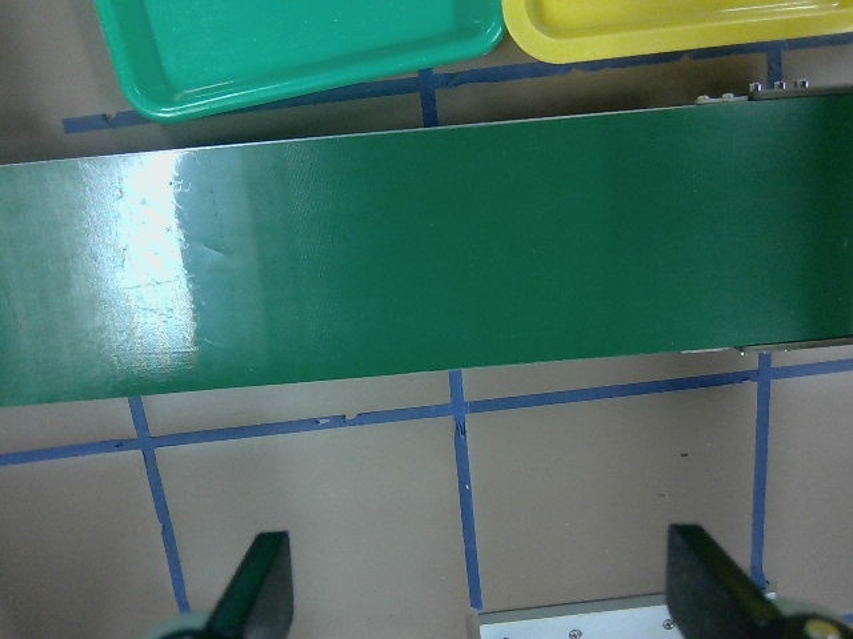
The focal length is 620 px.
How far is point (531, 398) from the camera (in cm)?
47.9
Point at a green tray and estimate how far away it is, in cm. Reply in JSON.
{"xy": [191, 59], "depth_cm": 41.0}
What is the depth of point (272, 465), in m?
0.490
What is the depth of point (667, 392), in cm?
48.0
